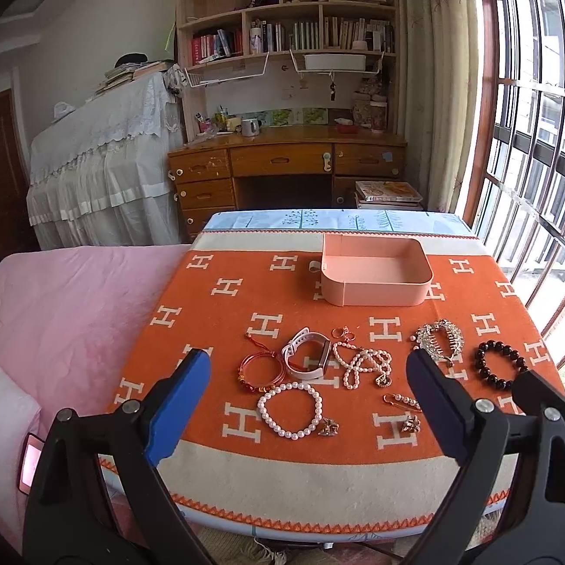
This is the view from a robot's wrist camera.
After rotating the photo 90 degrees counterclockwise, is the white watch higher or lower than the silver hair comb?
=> lower
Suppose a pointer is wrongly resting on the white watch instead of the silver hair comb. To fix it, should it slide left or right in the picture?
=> right
